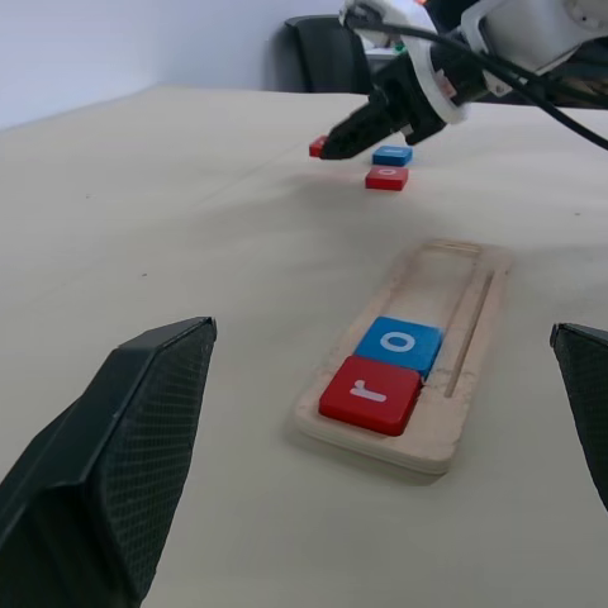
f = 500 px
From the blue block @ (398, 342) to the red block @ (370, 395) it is 3.2 centimeters.
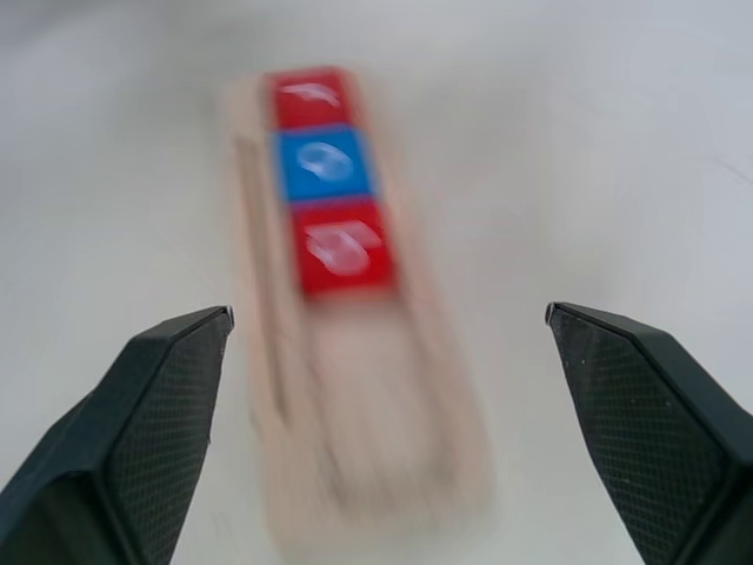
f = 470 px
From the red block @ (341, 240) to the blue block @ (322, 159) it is 3.2 centimeters.
